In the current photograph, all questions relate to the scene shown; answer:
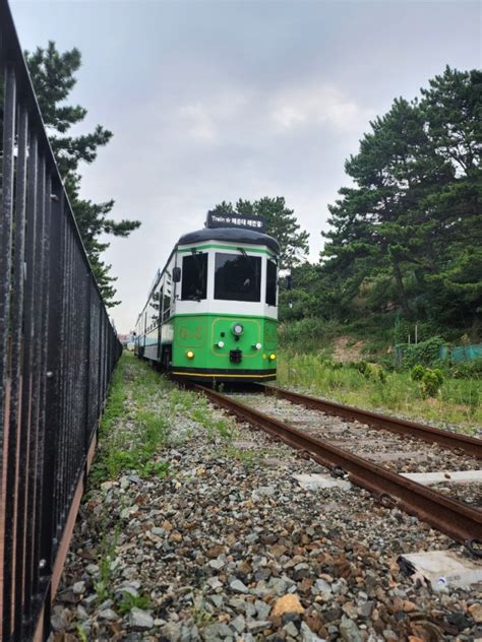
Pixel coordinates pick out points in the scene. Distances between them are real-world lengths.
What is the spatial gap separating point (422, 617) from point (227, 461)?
91.2 inches

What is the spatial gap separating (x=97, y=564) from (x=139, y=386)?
753cm

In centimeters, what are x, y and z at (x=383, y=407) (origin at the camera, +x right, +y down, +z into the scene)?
(245, 149, 797)

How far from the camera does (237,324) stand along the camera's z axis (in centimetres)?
917

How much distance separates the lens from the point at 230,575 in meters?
2.13

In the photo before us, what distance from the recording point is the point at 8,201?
1.11m

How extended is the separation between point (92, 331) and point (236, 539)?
2.48 metres

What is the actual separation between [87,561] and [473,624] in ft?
5.74

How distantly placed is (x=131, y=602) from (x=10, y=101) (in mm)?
1845

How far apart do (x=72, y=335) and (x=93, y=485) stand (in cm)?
139

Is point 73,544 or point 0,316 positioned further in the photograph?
point 73,544

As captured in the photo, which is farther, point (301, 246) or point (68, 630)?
point (301, 246)

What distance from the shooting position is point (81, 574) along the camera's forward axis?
7.18 feet

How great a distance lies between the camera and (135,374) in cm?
1384

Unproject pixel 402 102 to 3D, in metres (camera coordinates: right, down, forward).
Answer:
(8.52, -11.58, 24.59)

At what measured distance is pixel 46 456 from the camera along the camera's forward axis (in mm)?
1839

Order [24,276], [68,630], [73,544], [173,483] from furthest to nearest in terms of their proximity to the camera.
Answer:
[173,483]
[73,544]
[68,630]
[24,276]

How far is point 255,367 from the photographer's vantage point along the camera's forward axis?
30.2 feet

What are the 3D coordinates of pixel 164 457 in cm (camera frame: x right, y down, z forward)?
(-67, 120, 408)

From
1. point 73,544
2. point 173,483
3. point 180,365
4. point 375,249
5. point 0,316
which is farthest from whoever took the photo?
point 375,249

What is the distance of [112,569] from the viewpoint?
7.18ft

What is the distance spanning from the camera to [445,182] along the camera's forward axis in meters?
22.8

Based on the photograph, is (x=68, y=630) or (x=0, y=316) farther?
(x=68, y=630)
